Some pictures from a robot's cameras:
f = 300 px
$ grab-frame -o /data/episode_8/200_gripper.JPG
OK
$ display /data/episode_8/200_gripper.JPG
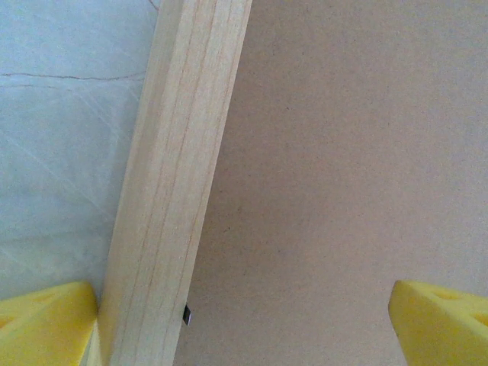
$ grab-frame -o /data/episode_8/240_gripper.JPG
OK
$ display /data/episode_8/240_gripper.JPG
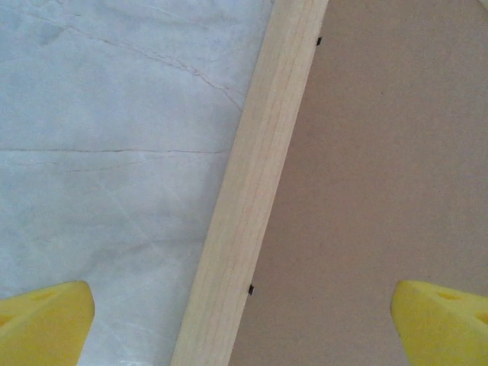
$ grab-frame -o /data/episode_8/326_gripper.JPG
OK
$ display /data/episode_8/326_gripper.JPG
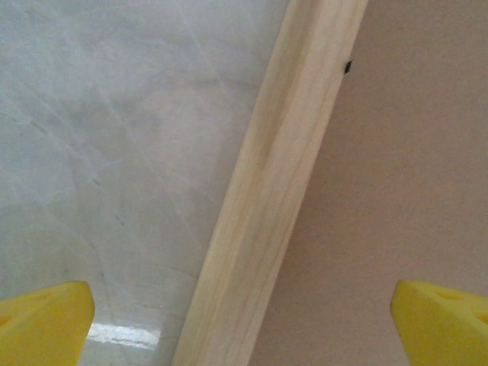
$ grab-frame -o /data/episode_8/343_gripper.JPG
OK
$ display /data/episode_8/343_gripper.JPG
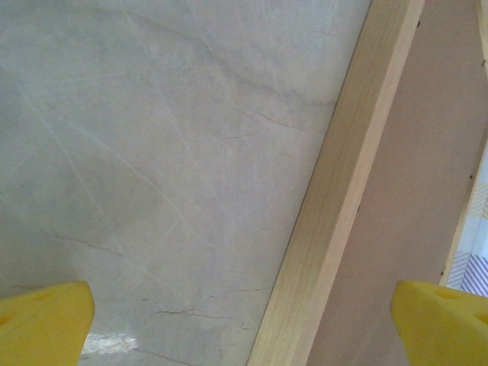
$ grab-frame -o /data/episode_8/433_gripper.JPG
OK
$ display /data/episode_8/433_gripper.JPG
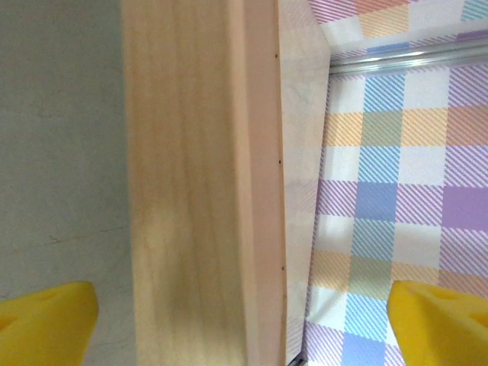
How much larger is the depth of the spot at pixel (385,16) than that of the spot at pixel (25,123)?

41.4cm

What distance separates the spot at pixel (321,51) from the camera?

65.2cm

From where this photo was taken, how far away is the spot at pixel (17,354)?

6.2cm

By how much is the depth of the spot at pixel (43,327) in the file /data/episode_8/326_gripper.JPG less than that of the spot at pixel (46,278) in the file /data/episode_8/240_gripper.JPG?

5.5cm

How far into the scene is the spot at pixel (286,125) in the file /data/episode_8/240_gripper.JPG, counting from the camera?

12.9cm

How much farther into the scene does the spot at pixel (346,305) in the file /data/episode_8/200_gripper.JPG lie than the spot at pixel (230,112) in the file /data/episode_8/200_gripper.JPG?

5.3cm

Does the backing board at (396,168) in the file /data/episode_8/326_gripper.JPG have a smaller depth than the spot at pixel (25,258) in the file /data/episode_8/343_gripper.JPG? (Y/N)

N

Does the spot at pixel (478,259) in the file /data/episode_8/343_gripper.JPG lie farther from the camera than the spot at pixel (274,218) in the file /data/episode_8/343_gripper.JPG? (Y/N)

Y

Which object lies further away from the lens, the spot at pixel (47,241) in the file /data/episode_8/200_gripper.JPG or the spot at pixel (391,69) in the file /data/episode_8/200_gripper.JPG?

the spot at pixel (391,69) in the file /data/episode_8/200_gripper.JPG

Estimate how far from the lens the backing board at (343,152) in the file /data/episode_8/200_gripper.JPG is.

14.2cm

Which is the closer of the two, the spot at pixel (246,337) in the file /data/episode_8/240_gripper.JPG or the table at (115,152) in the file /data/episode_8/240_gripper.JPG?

the table at (115,152) in the file /data/episode_8/240_gripper.JPG

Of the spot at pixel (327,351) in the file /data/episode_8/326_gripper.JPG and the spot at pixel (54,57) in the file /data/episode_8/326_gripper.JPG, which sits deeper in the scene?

the spot at pixel (327,351) in the file /data/episode_8/326_gripper.JPG

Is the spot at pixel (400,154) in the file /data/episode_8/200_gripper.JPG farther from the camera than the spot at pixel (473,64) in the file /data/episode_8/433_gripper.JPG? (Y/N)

N

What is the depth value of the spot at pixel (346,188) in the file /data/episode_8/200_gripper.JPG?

14.7cm

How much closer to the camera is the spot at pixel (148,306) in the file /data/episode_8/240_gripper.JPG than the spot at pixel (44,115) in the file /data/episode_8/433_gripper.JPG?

3.6cm

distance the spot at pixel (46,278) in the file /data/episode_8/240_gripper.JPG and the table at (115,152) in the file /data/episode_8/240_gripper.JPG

6.1cm

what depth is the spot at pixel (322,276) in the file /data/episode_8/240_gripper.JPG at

19.2cm

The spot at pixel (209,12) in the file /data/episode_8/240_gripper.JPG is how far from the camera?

14.8cm

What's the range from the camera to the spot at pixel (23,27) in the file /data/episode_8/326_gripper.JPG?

8.8cm

